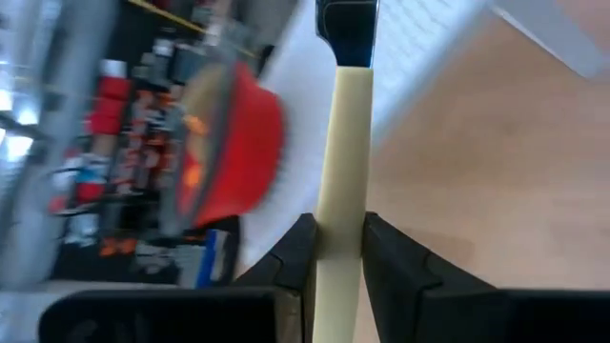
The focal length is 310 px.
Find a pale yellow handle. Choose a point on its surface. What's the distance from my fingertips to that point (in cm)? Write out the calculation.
Where the fingertips would meet: at (336, 225), depth ≈ 10.9 cm
Pale yellow handle: at (339, 212), depth ≈ 9.6 cm
Ahead = object depth - fingertip depth = 9.6 - 10.9 = -1.3 cm
Right of the fingertips ≈ 0.0 cm
Down from the fingertips ≈ -0.6 cm
Straight-line distance = √(ahead² + right² + down²) = √((-1.3)² + 0.0² + (-0.6)²) = 1.4 cm
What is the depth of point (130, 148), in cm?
205.8
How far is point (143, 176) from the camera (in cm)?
211.1
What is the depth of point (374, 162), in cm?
39.7
